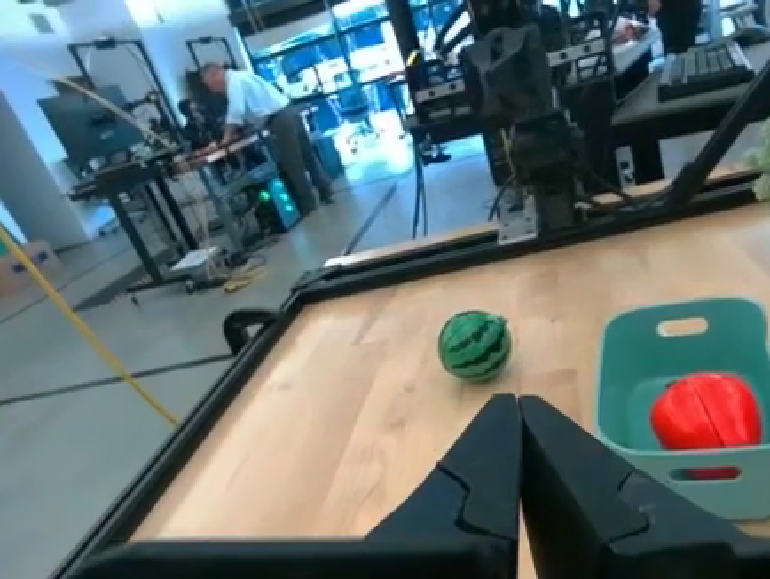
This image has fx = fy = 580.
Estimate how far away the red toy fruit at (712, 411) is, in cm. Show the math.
Real span ~ 5.5 cm
Endpoints: (652, 411), (758, 411)
Apparent span = 758 - 652 = 106 px
Depth = focal length * real span / apparent span = 580 * 5.5 / 106 = 30.1 cm
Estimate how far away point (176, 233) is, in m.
4.619
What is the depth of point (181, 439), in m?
0.516
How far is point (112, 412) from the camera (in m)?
2.711
